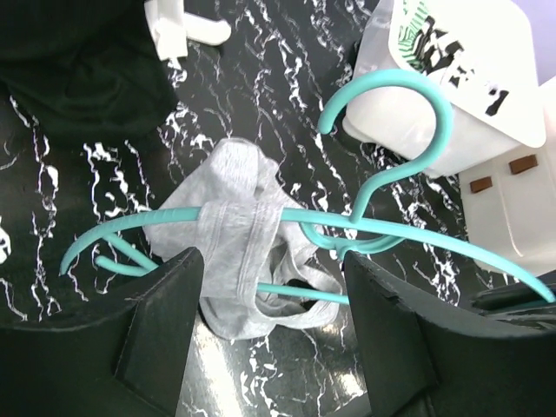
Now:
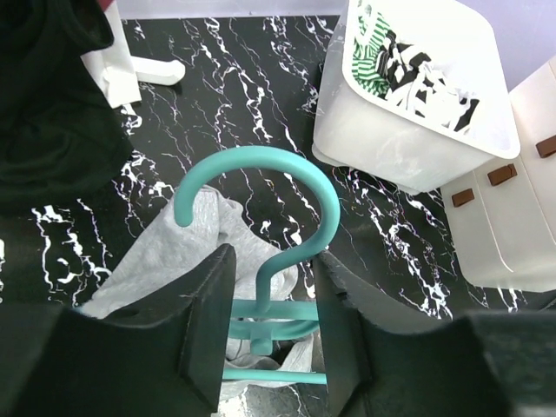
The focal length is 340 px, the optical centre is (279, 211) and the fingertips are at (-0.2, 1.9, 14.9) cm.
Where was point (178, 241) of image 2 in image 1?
[222, 188]
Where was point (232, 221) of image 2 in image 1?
[269, 177]
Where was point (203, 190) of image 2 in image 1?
[246, 144]
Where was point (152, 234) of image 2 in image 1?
[197, 179]
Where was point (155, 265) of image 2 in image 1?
[197, 207]
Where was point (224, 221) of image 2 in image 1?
[262, 176]
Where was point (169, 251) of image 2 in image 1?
[212, 196]
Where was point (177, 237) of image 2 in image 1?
[221, 184]
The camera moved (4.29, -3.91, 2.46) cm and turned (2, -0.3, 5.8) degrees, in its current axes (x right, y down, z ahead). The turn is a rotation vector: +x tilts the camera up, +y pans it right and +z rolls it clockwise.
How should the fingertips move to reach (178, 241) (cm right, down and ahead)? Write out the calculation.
Same point in image 1: (222, 188)
Lens distortion: small
Without the rotation = (222, 188) rotated by (-2, 0.3, -5.8) degrees = (222, 206)
Shift in x = 222 − 178 = 44 px
Pixels from centre = 222 − 279 = -57 px
Depth = (focal length × move right − pixels from centre × move ahead) ÷ shift = (340 × 4.29 − (-57) × 2.46) ÷ 44 = (1458.6 − (-140.22)) ÷ 44 = 1598.82 ÷ 44 = 36.3 cm
Right of the camera = (x − centre x) × depth ÷ focal length = (178 − 279) × 36.3 ÷ 340 = -10.8 cm
Down from the camera = (y − centre y) × depth ÷ focal length = (241 − 211) × 36.3 ÷ 340 = 3.2 cm
Offset = (right, down, depth) − fingertips = (-10.8, 3.2, 36.3) − (-0.2, 1.9, 14.9) = (-10.6, 1.3, 21.4) cm
Between the fingers? no
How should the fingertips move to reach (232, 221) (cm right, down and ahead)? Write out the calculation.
Same point in image 1: (269, 177)
Lens distortion: small
Without the rotation = (269, 177) rotated by (-2, 0.3, -5.8) degrees = (268, 190)
Shift in x = 268 − 232 = 36 px
Pixels from centre = 268 − 279 = -11 px
Depth = (focal length × move right − pixels from centre × move ahead) ÷ shift = (340 × 4.29 − (-11) × 2.46) ÷ 36 = (1458.6 − (-27.06)) ÷ 36 = 1485.66 ÷ 36 = 41.3 cm
Right of the camera = (x − centre x) × depth ÷ focal length = (232 − 279) × 41.3 ÷ 340 = -5.7 cm
Down from the camera = (y − centre y) × depth ÷ focal length = (221 − 211) × 41.3 ÷ 340 = 1.2 cm
Offset = (right, down, depth) − fingertips = (-5.7, 1.2, 41.3) − (-0.2, 1.9, 14.9) = (-5.5, -0.7, 26.4) cm
Between the fingers? no
